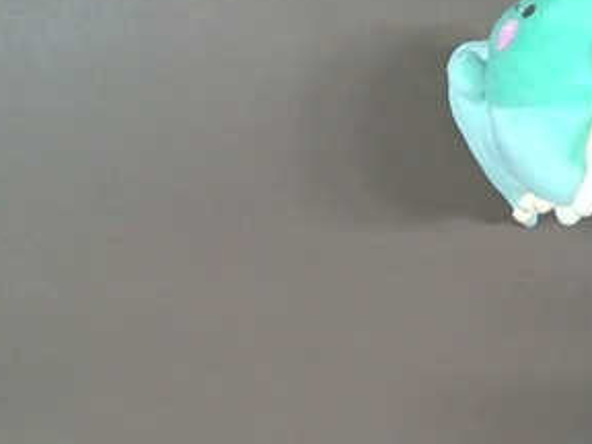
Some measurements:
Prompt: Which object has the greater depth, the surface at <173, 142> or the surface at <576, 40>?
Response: surface at <173, 142>

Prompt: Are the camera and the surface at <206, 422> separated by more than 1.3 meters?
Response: no

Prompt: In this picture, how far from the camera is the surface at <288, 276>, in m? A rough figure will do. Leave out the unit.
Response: 0.60

